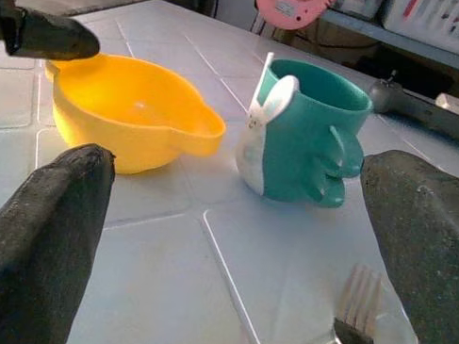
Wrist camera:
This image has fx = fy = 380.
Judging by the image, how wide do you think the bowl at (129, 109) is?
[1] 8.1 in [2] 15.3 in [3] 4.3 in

[3]

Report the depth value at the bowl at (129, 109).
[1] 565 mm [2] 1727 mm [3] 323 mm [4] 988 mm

[3]

